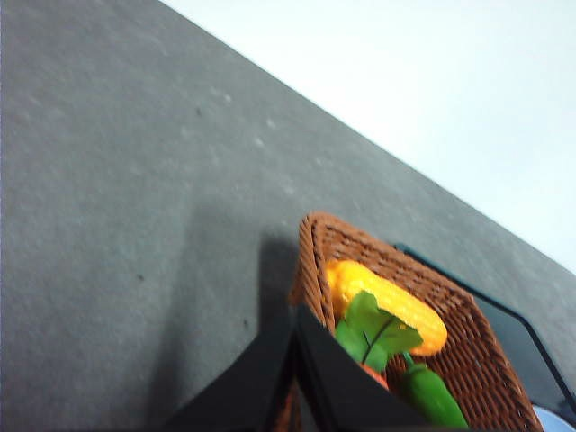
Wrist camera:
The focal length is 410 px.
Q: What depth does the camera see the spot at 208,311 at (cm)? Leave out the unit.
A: 26.6
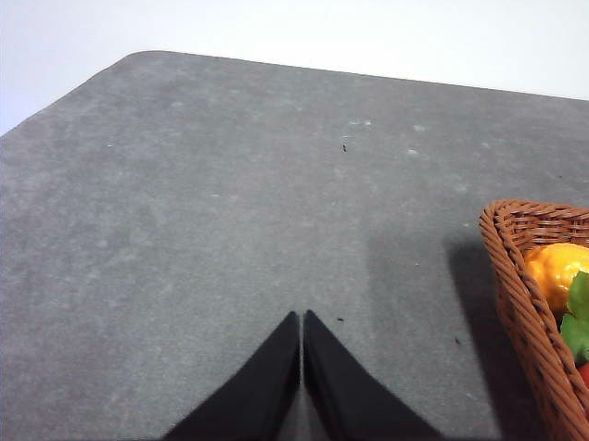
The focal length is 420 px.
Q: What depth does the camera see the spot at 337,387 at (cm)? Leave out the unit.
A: 8.3
